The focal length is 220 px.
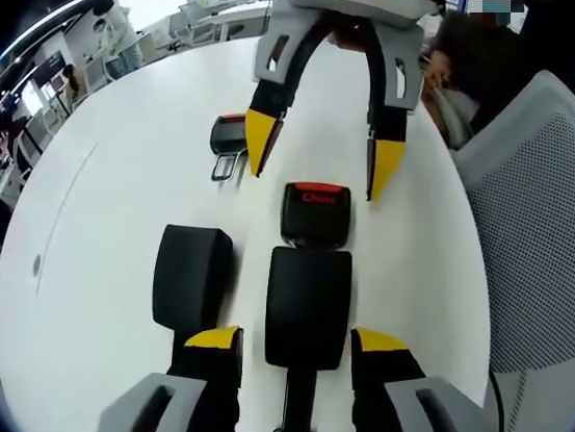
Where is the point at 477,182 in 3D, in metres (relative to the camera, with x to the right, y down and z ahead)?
(0.219, -0.041, 0.183)

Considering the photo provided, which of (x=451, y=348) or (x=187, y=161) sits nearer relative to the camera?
(x=451, y=348)

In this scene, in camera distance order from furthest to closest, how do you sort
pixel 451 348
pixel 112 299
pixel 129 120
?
pixel 129 120 > pixel 112 299 > pixel 451 348

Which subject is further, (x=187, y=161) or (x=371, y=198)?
(x=187, y=161)

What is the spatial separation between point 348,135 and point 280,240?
0.456ft

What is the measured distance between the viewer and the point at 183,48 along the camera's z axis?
199.5cm

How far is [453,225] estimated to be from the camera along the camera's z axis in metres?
0.166

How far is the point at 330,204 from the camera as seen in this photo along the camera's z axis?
0.486ft

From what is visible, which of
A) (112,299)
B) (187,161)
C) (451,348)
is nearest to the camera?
(451,348)

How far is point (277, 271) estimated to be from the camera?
0.128m

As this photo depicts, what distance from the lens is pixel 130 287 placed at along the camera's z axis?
0.153m

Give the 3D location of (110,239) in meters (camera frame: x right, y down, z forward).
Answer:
(-0.187, 0.023, 0.177)

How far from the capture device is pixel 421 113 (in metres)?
0.248

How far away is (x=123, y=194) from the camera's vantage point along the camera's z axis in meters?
0.205

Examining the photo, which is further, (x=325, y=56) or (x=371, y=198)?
(x=325, y=56)

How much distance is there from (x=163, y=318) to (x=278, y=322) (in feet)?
0.264

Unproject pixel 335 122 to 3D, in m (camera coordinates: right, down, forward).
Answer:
(0.054, -0.108, 0.234)

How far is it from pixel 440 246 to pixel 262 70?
19.6 centimetres

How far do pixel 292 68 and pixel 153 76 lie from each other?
0.501 metres

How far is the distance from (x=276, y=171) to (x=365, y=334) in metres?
0.157

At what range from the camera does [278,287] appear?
124 millimetres

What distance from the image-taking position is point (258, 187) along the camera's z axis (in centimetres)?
19.4

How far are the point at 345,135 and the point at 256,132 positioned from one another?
0.118 meters
